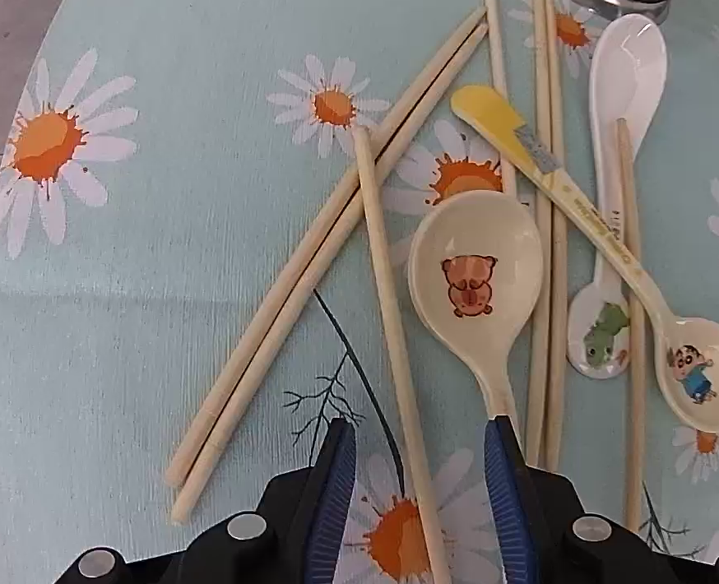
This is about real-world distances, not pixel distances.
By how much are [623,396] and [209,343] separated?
0.134 meters

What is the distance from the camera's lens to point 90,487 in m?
0.113

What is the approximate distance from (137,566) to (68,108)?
12.7 cm

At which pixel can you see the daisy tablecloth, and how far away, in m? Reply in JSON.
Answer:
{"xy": [160, 218], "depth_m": 0.132}

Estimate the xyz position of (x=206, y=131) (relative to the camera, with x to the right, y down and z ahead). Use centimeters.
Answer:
(-4.6, -4.7, 13.9)

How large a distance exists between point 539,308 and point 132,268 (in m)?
0.120

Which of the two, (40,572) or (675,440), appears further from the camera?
(675,440)

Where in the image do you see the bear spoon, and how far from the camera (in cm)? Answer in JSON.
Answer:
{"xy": [477, 284], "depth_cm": 14.8}

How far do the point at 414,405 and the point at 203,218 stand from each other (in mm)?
77

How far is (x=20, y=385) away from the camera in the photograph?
114 mm

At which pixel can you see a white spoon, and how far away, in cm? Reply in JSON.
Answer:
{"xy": [625, 86], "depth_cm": 16.4}

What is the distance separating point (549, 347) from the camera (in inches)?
5.92

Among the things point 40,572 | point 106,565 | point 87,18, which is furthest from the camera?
point 87,18

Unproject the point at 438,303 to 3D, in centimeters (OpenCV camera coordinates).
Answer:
(2.2, 0.3, 14.2)

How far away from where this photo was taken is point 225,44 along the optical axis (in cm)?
14.6

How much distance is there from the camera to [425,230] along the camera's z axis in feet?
0.445

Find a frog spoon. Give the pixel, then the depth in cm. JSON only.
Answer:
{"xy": [600, 333], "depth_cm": 15.1}

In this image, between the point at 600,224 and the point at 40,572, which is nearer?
the point at 40,572

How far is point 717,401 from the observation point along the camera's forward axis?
0.492 ft

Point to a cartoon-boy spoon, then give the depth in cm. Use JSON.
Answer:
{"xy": [696, 378], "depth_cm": 15.8}

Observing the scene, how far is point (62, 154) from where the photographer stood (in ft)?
0.420

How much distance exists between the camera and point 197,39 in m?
0.144
